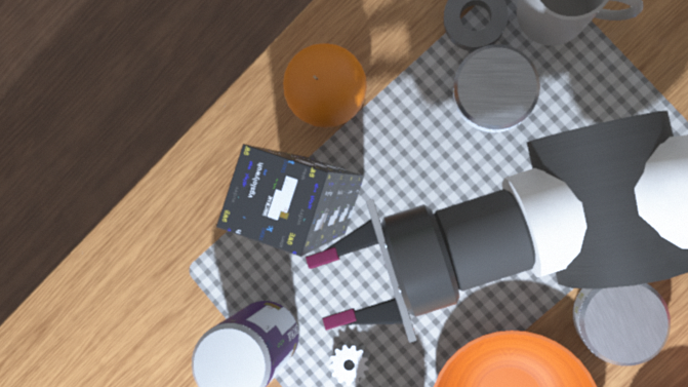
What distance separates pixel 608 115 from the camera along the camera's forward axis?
56.8cm

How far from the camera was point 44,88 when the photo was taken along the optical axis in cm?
144.7

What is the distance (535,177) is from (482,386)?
282 millimetres

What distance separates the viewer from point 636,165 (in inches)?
14.46

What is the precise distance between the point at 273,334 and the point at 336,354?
0.084 metres

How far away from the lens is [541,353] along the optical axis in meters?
0.568

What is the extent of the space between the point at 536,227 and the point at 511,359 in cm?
25.1

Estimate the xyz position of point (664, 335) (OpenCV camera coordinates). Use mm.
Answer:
(305, 135, 530)

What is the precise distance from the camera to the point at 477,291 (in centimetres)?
59.3

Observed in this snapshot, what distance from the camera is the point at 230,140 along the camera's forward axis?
2.090 feet

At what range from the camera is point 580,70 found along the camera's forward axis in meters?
0.572

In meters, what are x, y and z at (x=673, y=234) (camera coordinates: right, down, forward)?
(0.214, 0.027, 0.360)

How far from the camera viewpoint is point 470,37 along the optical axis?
57.2 cm
